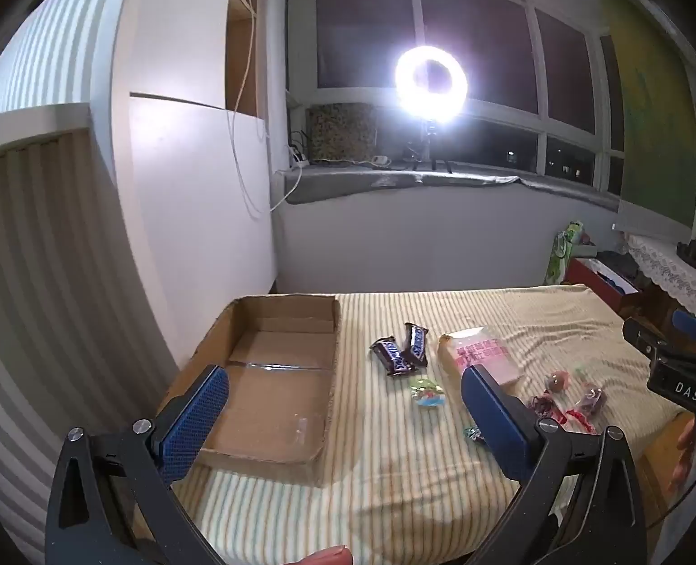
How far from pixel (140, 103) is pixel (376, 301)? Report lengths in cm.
48.2

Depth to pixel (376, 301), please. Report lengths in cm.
49.3

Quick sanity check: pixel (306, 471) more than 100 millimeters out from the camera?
yes

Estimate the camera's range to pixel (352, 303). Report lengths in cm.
49.2

